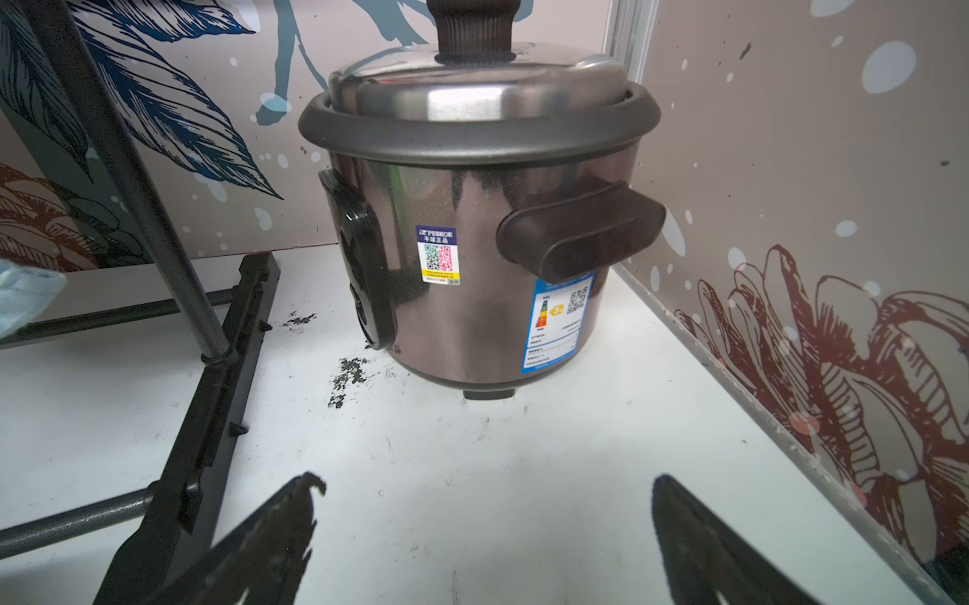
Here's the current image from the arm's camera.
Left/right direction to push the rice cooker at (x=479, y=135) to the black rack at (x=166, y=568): left.
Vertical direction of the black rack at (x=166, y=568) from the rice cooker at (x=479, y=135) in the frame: down
